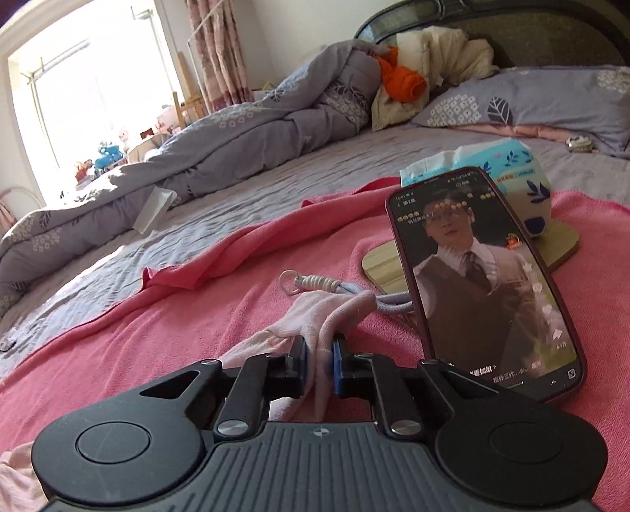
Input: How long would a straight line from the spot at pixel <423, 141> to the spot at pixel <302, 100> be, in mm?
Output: approx 421 millimetres
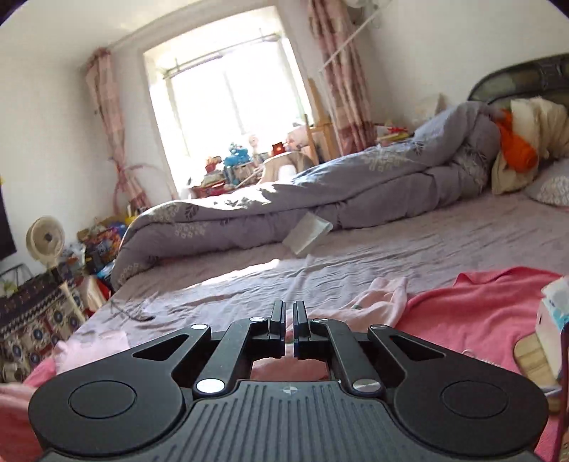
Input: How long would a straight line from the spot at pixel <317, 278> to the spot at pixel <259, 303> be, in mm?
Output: approx 135 millimetres
